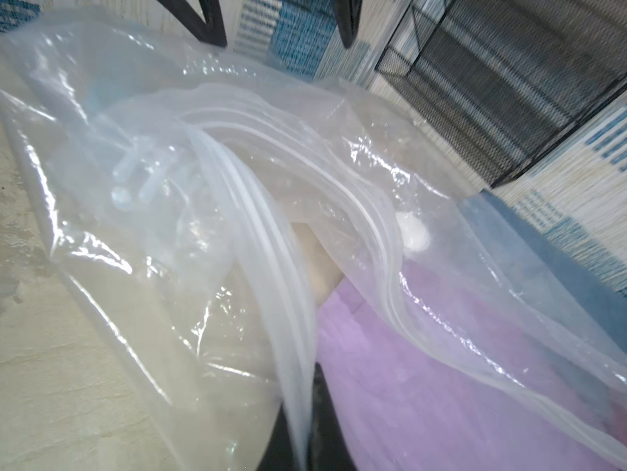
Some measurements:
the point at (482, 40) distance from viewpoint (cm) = 52.0
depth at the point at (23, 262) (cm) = 16.0
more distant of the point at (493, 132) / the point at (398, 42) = point at (398, 42)
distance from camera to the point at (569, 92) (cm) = 45.2
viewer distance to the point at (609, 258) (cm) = 45.8
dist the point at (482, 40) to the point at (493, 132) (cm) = 16.6
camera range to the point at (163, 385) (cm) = 15.7
